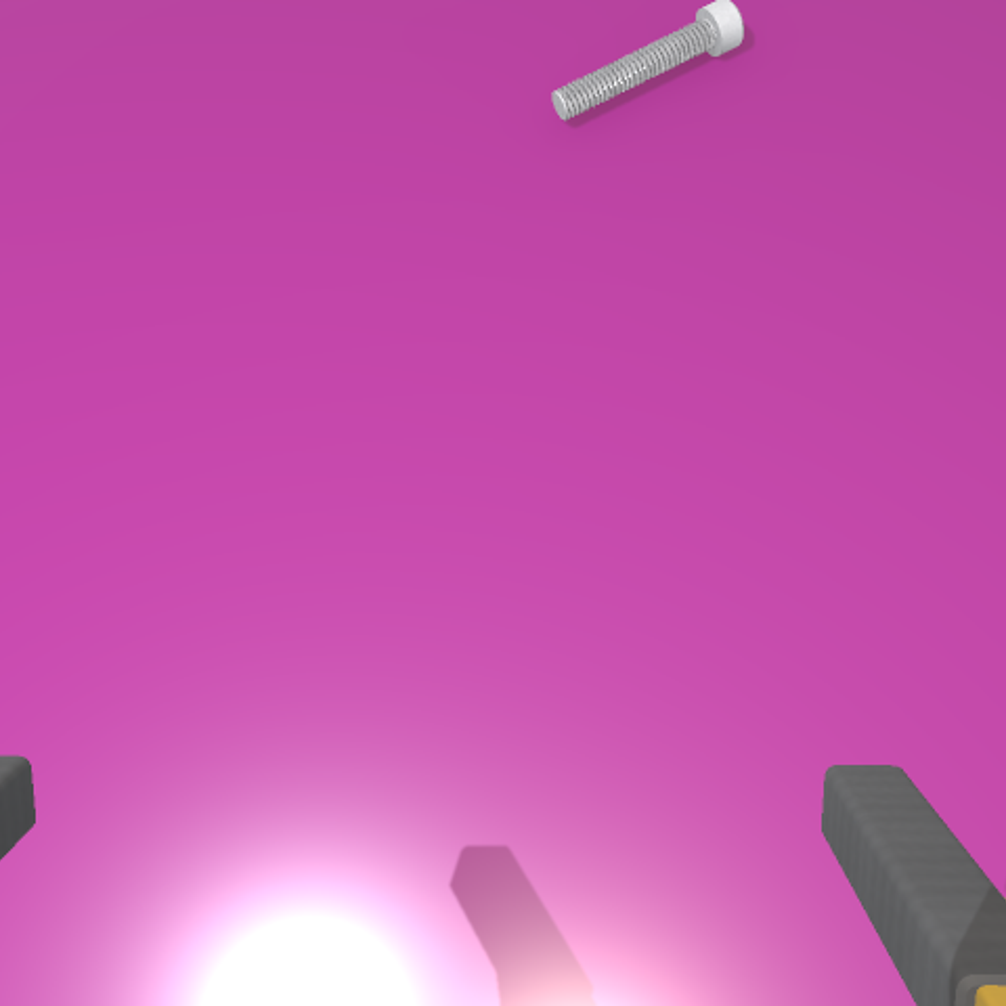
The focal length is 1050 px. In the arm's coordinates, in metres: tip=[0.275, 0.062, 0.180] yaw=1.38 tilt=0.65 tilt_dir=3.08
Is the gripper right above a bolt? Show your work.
Bolt: at (654, 59)
Where the gripper would land if lowered straight down: (524, 894)
Offset right in the picture ~ 0.032 m
Offset up in the picture ~ 0.199 m
Picture right, in the arm's axes = (cos(yaw), sin(yaw)) = (cos(1.38), sin(1.38)) = (0.190, 0.982)
Picture up, in the arm's axes = (-sin(yaw), cos(yaw)) = (-0.982, 0.190)
Move = offset right * picture right + offset up * picture up = 0.032 * (0.190, 0.982) + 0.199 * (-0.982, 0.190) = (-0.189, 0.069) m
Goal = tip + move = (0.275, 0.062) + (-0.189, 0.069) = (0.086, 0.131) m
Length of the move = sqrt((-0.189)**2 + 0.069**2) = 0.201 m
Lined up (within 0.02 m)? 0.201 >= 0.02, so no
